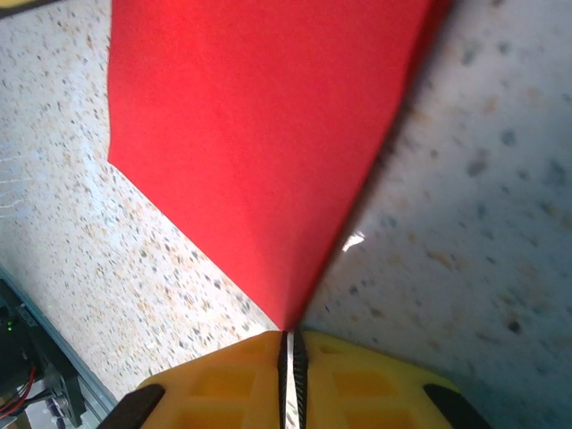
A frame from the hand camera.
A string stretched from the point at [222, 41] to the point at [142, 105] would measure 4.2 cm.
The range from the camera to the point at [222, 41] is 7.8 cm.
The camera sees the point at [142, 105] at a depth of 10.7 cm.
Looking through the camera, the point at [377, 204] is about 6.7 cm away.
Of the two, the point at [234, 281] and the point at [15, 407], the one nearest the camera is the point at [234, 281].
From the lens, the point at [339, 275] is about 7.8 cm away.
The distance between the lens and the point at [247, 315] is 10.6 cm.
